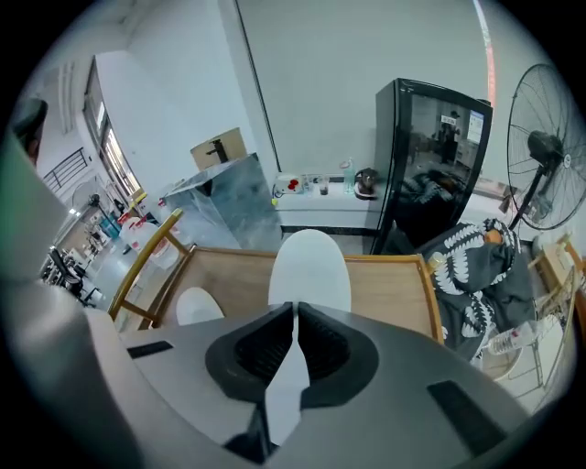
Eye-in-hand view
The estimated depth of the wooden worktop located at (395, 288) from the camera is 21.8 cm.
A straight line from the wooden worktop located at (395, 288) to the spot at pixel (203, 208) would be 82.0 cm long.
The distance between the lens and the spot at pixel (294, 142) is 98.0 cm.
From the spot at pixel (295, 135) to the spot at pixel (294, 142) it is 6.0 cm.
The camera's distance to the spot at pixel (391, 288) comes out to 22.0 cm.
